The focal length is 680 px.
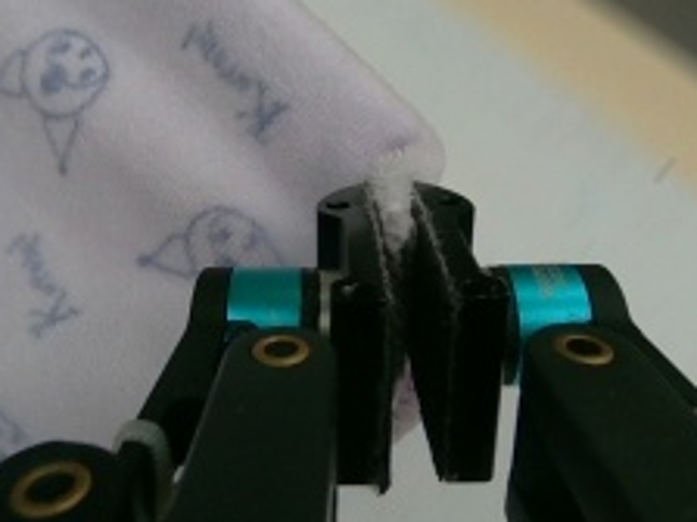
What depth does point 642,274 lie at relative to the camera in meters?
0.246

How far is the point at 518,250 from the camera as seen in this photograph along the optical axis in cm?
24.5

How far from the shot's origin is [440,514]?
205 millimetres

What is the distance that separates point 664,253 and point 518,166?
6.1 centimetres

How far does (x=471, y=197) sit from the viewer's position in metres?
0.253

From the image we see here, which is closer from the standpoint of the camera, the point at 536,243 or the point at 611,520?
the point at 611,520

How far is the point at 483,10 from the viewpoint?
11.97 inches

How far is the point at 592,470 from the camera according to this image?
0.194ft

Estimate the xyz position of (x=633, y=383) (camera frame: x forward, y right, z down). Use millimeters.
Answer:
(67, 27, 12)

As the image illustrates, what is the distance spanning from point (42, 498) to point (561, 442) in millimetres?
46

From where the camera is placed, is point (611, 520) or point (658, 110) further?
point (658, 110)

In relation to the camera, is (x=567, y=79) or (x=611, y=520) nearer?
(x=611, y=520)

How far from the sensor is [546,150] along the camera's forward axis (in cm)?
26.5

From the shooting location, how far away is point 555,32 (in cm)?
30.3

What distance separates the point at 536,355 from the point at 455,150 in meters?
0.199

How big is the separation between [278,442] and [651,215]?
23.4 cm

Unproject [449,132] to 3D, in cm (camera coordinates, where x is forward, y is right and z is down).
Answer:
(26.5, 3.9, -5.1)

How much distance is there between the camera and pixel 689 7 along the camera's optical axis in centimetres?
121.2

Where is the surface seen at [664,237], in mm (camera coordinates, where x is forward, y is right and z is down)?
(254, 116, -9)
